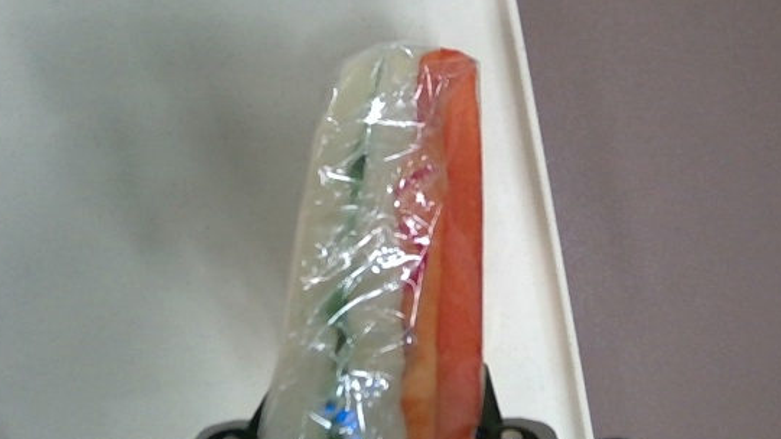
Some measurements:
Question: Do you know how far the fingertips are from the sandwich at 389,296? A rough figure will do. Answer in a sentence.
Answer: The Euclidean distance from the gripper fingertips to the sandwich at 389,296 is 5 cm.

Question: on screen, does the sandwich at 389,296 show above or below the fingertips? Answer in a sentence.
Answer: In the photo, the sandwich at 389,296 is above the fingertips.

